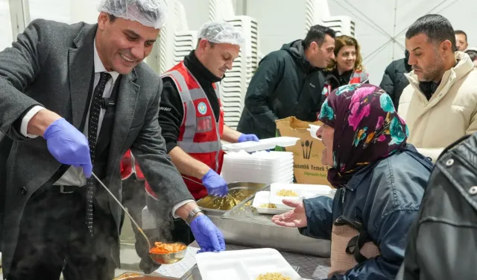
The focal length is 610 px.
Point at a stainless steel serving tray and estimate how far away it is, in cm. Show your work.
Pixel: (231, 187)
Opposite edges: (200, 208), (267, 184)
Size in pixels = sqrt((267 - 200)**2 + (208 - 184)**2) = 71 px
Actual size ~ 25.7 cm
Distance from the camera = focal length * actual size / size in pixels = 610 * 25.7 / 71 = 220.8 cm
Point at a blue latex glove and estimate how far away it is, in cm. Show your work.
Pixel: (68, 145)
Opposite edges: (50, 125), (91, 173)
Size in pixels = sqrt((91 - 50)**2 + (173 - 125)**2) = 63 px
Actual size ~ 17.0 cm
Distance from the camera = focal length * actual size / size in pixels = 610 * 17.0 / 63 = 164.6 cm
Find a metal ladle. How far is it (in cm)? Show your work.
Pixel: (124, 210)
Opposite edges: (93, 172), (150, 248)
Size in pixels = sqrt((150 - 93)**2 + (248 - 172)**2) = 95 px
Actual size ~ 29.7 cm
Distance from the camera = focal length * actual size / size in pixels = 610 * 29.7 / 95 = 190.7 cm
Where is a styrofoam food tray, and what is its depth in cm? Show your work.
Pixel: (261, 144)
Opposite edges: (223, 148), (299, 139)
Size in pixels = sqrt((299 - 223)**2 + (148 - 139)**2) = 77 px
Actual size ~ 31.6 cm
Distance from the camera = focal length * actual size / size in pixels = 610 * 31.6 / 77 = 250.3 cm
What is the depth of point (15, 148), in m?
1.76
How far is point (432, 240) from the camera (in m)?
1.15
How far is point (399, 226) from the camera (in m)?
1.45
